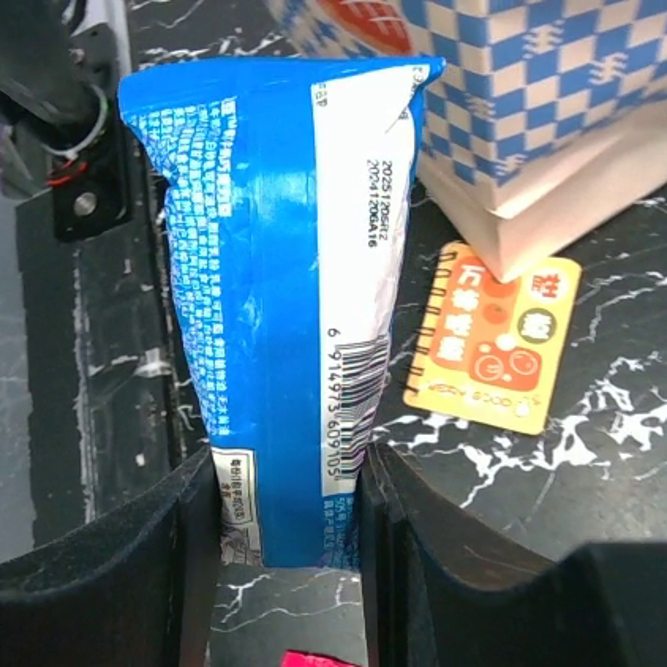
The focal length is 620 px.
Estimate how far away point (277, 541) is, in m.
0.131
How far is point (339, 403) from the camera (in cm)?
12.0
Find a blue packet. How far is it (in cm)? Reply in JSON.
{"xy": [283, 154], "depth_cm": 11.0}
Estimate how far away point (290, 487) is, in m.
0.125
